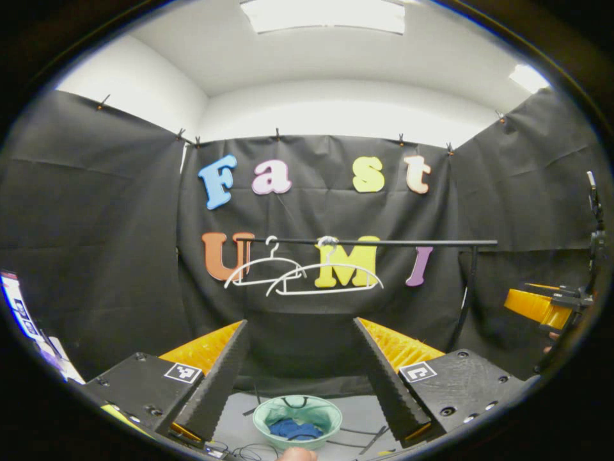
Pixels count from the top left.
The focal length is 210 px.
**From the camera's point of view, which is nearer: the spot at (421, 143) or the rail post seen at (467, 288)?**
rail post seen at (467, 288)

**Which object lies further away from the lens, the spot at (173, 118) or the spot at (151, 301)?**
spot at (173, 118)

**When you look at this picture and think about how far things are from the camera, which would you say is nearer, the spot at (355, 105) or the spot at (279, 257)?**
spot at (279, 257)

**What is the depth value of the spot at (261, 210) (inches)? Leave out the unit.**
40.4

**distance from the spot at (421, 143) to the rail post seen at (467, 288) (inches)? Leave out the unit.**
40.3

